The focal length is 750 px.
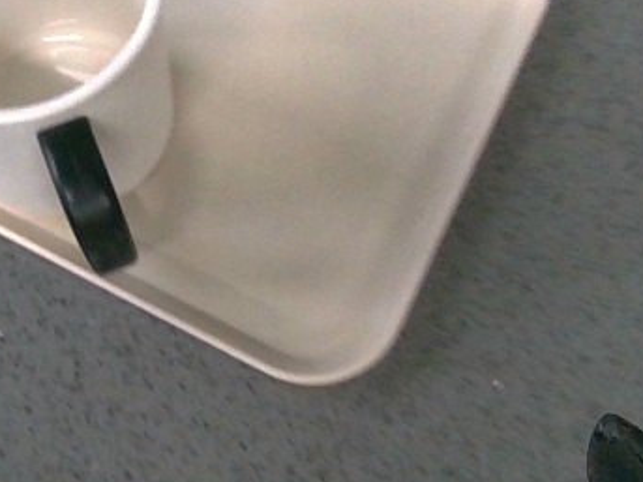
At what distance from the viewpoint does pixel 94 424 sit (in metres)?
0.258

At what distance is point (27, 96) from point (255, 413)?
158 mm

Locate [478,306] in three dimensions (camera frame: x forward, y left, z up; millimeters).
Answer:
(290, -58, -25)

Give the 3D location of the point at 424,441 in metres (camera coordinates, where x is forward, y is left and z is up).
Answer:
(0.269, -0.036, -0.071)

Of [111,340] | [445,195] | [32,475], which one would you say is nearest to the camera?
[32,475]

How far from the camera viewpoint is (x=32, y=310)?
27.0 cm

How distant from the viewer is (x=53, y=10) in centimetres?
28.8

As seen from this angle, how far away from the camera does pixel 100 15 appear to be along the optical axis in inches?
11.46

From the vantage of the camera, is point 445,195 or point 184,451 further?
point 445,195

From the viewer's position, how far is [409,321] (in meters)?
0.284

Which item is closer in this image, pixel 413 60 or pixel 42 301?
pixel 42 301

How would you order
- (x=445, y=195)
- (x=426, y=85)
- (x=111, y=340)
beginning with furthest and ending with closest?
1. (x=426, y=85)
2. (x=445, y=195)
3. (x=111, y=340)

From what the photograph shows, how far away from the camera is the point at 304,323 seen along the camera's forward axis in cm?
27.8

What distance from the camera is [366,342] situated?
27.5 cm

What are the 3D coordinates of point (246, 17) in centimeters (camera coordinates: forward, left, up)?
(32.3, 3.3, 9.6)

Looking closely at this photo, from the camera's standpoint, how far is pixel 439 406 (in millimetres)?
274

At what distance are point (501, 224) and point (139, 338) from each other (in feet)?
0.482

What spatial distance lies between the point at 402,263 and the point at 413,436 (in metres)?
0.064

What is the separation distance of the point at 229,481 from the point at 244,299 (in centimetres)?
6.6

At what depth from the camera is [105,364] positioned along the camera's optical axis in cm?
26.6

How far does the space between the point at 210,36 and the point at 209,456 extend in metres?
0.174

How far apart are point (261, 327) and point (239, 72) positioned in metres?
0.110
